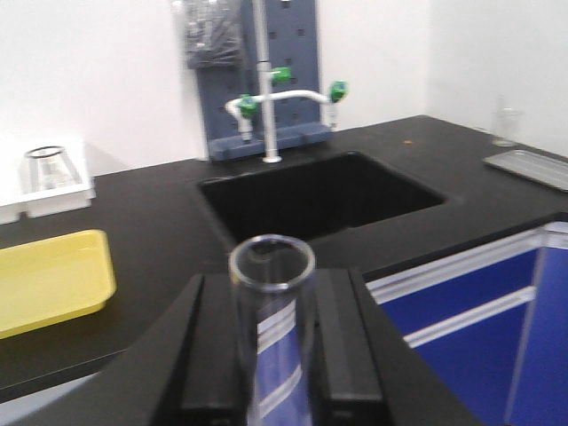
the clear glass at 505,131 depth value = 125.9 cm
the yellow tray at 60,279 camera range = 79.3 cm
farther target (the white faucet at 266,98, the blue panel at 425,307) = the white faucet
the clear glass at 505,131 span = 11.2 cm
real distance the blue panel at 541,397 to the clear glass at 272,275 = 139.5 cm
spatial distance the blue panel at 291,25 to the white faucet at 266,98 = 26.2 cm
